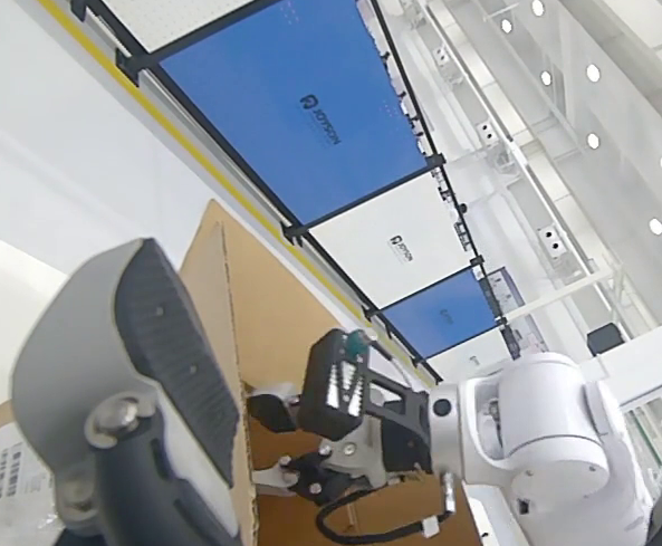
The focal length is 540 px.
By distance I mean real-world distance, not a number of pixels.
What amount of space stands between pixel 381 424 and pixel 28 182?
5.120ft

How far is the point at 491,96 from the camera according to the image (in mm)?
7537

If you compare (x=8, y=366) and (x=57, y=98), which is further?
(x=57, y=98)

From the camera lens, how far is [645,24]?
5.230 metres

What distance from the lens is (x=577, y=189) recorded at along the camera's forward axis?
22.937 feet

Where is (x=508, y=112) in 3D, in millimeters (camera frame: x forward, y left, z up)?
(7453, -2579, 2368)

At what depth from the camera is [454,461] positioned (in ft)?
1.288

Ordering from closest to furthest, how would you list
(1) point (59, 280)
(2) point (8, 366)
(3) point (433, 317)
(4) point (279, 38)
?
(2) point (8, 366), (1) point (59, 280), (4) point (279, 38), (3) point (433, 317)

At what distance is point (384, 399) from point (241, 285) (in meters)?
0.177

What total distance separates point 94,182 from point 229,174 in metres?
1.193

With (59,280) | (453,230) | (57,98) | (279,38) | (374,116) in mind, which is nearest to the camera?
(59,280)

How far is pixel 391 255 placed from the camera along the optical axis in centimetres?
387.7

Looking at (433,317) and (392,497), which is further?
(433,317)

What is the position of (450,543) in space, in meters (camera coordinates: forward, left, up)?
(0.524, -0.118, -0.270)

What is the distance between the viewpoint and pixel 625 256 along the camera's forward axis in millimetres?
6586

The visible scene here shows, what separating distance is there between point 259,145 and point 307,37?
26.93 inches

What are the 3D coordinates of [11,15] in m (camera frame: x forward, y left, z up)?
(1.888, 1.044, 0.847)

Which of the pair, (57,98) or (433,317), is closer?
(57,98)

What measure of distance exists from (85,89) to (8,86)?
1.332 ft

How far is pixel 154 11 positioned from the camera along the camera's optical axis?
2280 millimetres

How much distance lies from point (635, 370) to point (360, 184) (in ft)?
12.758

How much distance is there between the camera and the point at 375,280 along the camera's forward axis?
13.452ft

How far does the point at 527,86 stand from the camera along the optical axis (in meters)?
7.530
